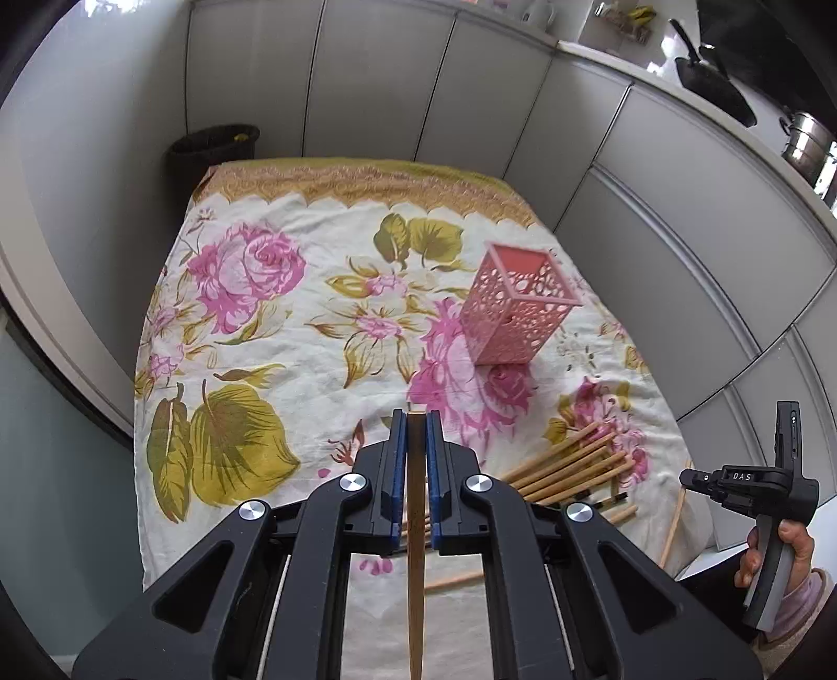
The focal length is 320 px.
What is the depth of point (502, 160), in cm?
115.6
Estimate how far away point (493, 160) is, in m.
1.143
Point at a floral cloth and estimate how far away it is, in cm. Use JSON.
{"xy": [312, 289], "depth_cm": 33.3}
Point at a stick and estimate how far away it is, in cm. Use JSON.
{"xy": [419, 567], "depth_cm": 11.0}
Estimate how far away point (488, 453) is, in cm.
26.8
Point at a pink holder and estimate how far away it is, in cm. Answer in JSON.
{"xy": [521, 296], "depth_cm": 25.0}
